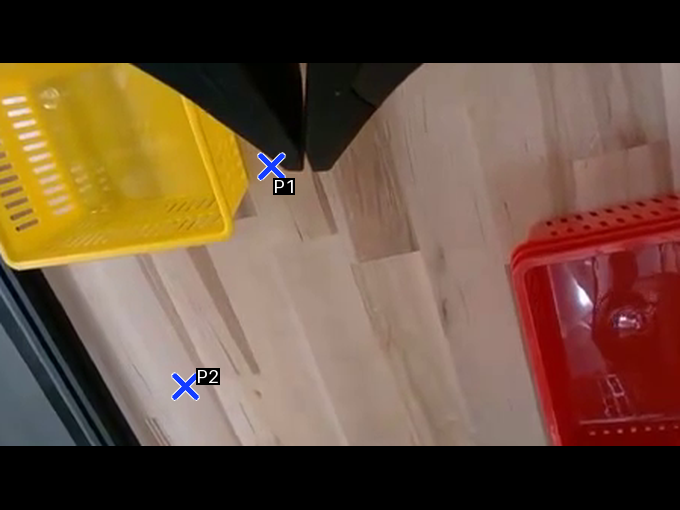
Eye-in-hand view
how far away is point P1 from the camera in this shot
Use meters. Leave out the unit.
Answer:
0.288
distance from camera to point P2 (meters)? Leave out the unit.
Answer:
0.379
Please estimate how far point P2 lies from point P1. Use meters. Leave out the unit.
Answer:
0.192
